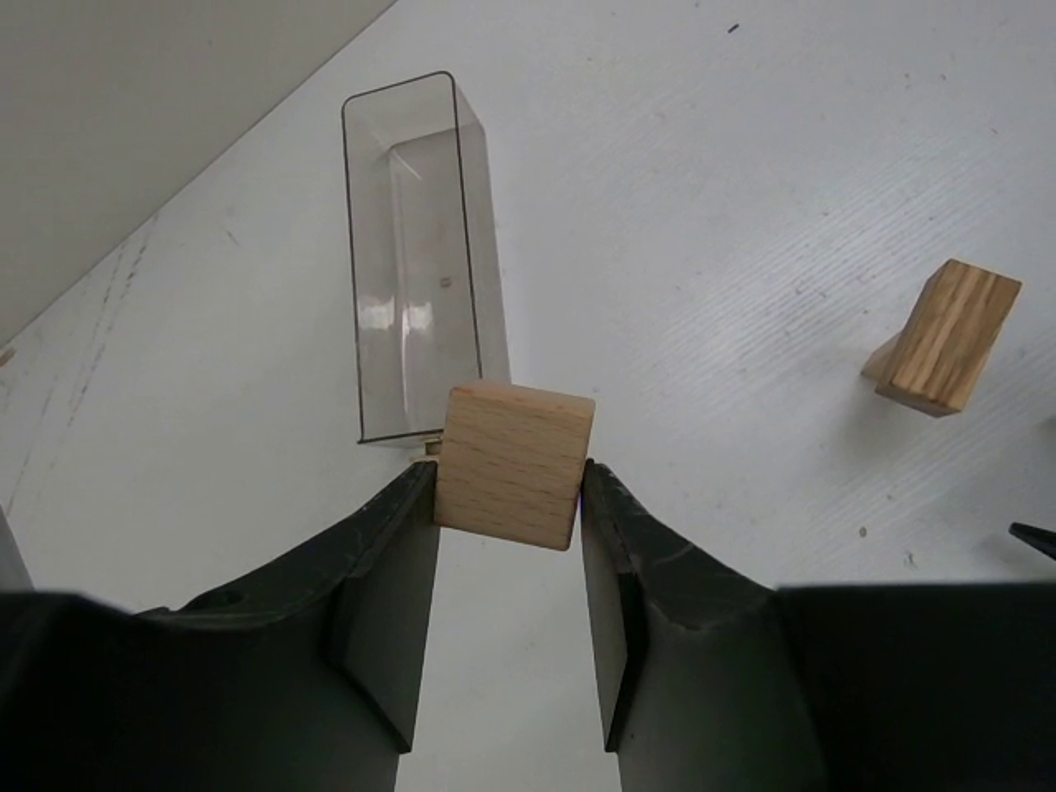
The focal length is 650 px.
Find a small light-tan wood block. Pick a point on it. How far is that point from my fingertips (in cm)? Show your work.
Where the fingertips would meet: pixel (507, 475), depth ~ 14.9 cm
Small light-tan wood block: pixel (515, 441), depth ~ 13.3 cm
Forward = object depth - fingertip depth = 13.3 - 14.9 = -1.6 cm
Right of the fingertips ~ 0.2 cm
Down from the fingertips ~ -0.9 cm
Straight-line distance = sqrt(forward**2 + right**2 + down**2) = sqrt((-1.6)**2 + 0.2**2 + (-0.9)**2) = 1.8 cm
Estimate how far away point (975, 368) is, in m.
0.265
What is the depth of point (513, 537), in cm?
13.6
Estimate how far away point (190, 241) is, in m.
0.509
